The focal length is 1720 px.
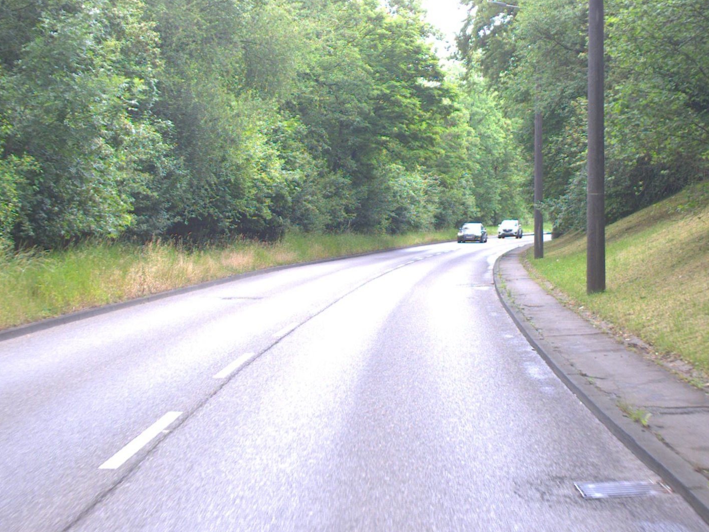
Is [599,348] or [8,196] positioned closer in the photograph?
[599,348]

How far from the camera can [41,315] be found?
77.7ft

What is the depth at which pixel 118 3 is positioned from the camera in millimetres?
33830

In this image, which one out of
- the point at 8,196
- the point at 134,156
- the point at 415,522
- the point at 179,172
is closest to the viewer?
the point at 415,522

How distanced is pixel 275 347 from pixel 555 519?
38.5ft

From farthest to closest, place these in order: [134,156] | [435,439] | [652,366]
[134,156], [652,366], [435,439]

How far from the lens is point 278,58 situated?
45.8 meters

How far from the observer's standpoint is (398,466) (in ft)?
35.5

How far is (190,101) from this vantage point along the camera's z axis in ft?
143

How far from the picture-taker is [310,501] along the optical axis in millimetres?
9632

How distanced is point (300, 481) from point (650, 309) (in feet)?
46.4

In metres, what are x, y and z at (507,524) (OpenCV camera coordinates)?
(0.78, 1.30, 8.75)

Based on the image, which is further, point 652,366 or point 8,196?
point 8,196

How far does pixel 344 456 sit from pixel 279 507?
191 cm

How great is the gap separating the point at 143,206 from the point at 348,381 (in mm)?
21671

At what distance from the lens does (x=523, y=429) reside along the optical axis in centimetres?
1279

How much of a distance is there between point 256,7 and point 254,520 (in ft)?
119

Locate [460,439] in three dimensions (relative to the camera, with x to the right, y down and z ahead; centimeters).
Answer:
(74, 121, 1210)

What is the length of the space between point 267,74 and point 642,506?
37886 millimetres

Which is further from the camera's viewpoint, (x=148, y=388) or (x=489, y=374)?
(x=489, y=374)

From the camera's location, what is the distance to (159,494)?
9.67m

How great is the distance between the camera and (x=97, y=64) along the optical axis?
33315 millimetres

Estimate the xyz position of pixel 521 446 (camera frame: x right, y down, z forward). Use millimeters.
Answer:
(1146, 1234, 11831)
